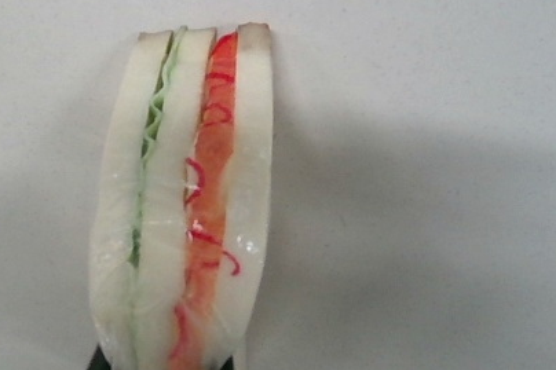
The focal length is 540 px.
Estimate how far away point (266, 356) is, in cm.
22.4
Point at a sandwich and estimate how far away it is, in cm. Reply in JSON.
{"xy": [183, 248], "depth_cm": 13.0}
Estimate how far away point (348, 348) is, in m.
0.220
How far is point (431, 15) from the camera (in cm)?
18.2
